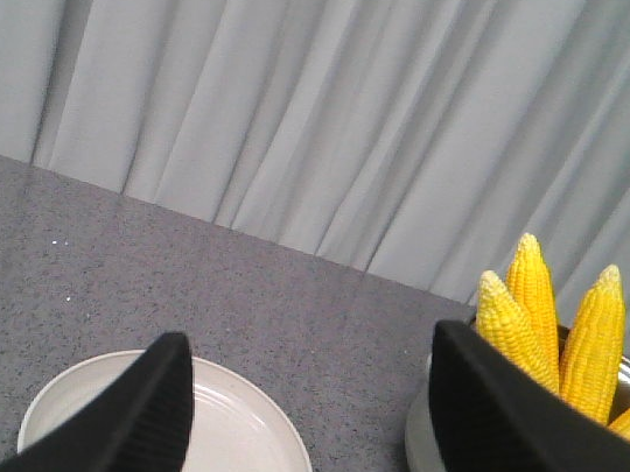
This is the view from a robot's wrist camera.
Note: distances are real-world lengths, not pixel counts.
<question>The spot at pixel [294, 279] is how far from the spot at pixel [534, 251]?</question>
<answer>About 32.9 centimeters apart.</answer>
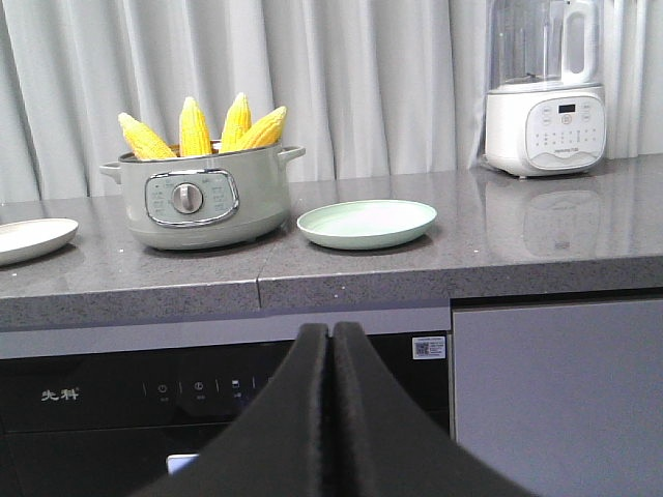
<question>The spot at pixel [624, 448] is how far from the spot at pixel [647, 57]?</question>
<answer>About 84.4 centimeters apart.</answer>
